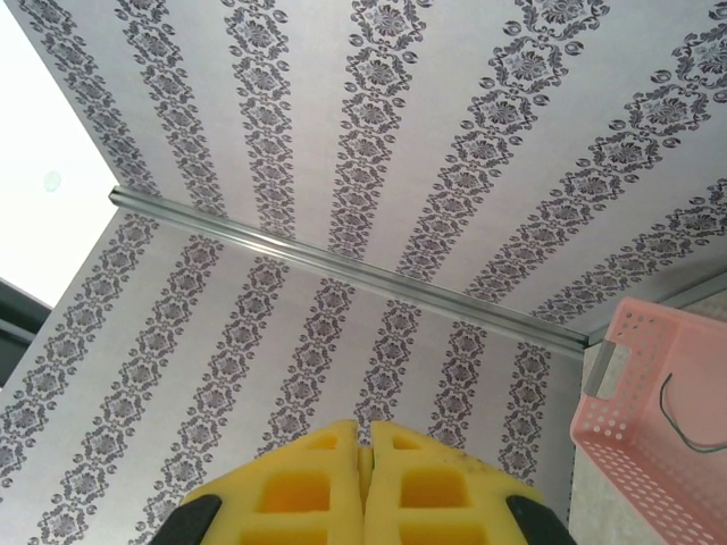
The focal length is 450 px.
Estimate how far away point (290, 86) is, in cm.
51.8
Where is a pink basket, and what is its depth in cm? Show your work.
Position in the image: (675, 485)
Edges: (649, 303), (649, 522)
Size in the image = 522 - 303 = 219 px
Real size ≈ 24.7 cm
Distance from the camera = focal length · real size / size in the image = 450 · 24.7 / 219 = 50.8 cm
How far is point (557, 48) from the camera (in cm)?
38.5
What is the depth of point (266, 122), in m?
0.58
